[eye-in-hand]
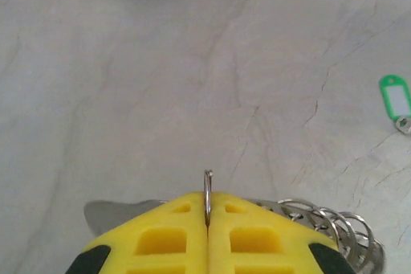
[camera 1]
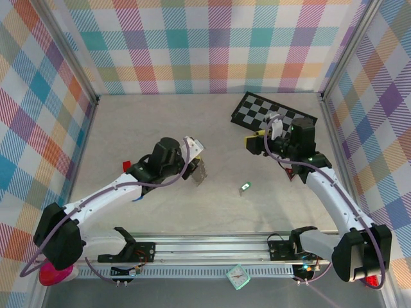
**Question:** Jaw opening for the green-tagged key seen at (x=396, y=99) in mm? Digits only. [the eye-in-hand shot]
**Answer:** 23

